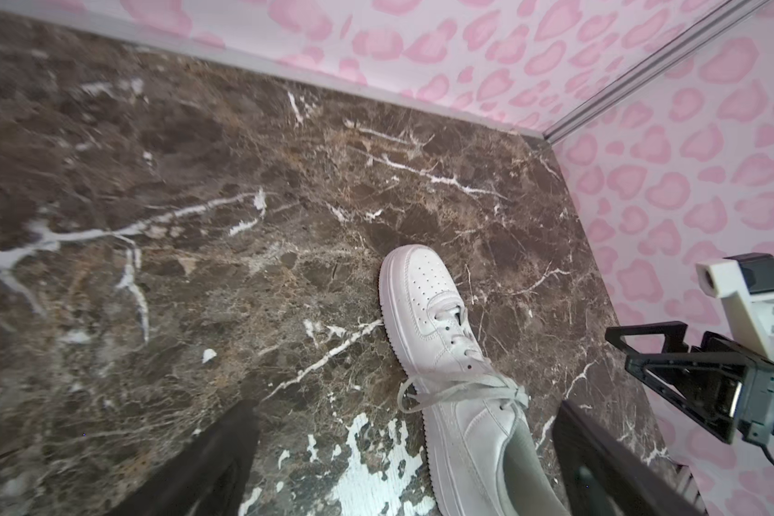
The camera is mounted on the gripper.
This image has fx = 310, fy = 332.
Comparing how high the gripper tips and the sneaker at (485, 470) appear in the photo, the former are higher.
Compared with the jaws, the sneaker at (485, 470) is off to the right.
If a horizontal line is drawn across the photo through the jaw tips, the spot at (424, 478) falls below it.
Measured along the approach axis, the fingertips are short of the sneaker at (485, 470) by 0.09 m.
